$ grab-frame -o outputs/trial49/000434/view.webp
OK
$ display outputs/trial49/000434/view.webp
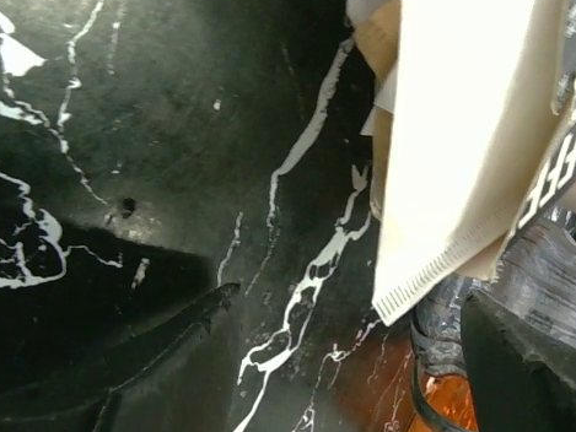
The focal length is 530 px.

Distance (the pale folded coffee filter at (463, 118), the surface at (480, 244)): 5.2 cm
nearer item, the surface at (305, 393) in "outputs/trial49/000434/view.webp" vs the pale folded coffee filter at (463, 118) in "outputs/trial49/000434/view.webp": the pale folded coffee filter at (463, 118) in "outputs/trial49/000434/view.webp"
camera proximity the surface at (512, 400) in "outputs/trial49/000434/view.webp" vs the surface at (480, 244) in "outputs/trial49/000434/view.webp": the surface at (512, 400) in "outputs/trial49/000434/view.webp"
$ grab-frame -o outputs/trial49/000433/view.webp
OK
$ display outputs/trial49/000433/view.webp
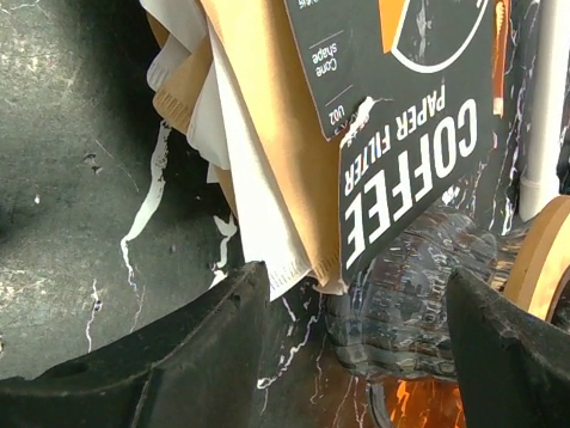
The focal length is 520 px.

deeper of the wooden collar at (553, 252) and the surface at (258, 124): the wooden collar at (553, 252)
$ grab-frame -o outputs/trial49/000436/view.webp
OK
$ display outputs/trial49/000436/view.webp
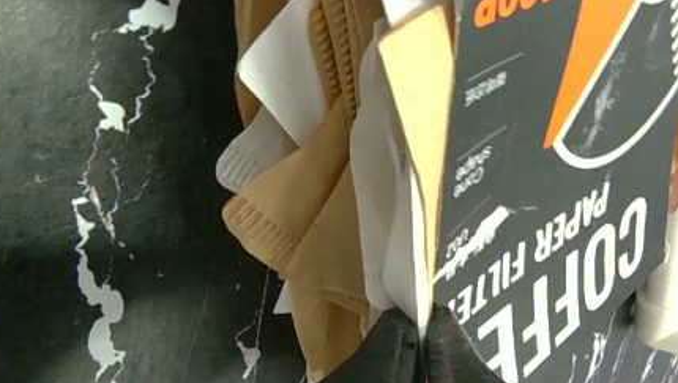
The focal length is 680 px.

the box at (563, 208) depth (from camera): 17.0 cm
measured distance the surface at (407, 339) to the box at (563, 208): 7.3 cm
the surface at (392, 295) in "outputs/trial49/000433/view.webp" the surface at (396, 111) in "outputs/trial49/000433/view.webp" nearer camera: the surface at (396, 111) in "outputs/trial49/000433/view.webp"
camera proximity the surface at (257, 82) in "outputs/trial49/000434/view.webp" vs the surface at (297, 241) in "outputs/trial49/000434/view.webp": the surface at (257, 82) in "outputs/trial49/000434/view.webp"
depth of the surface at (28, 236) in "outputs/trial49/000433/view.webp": 16.2 cm
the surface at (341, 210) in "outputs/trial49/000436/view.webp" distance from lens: 13.1 cm
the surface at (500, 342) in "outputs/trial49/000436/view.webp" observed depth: 16.9 cm
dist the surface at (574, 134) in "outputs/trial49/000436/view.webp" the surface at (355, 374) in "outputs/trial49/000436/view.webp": 9.0 cm
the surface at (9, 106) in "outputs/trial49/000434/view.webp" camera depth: 9.8 cm
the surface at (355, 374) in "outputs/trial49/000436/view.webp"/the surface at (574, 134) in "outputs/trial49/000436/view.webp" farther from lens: the surface at (574, 134) in "outputs/trial49/000436/view.webp"
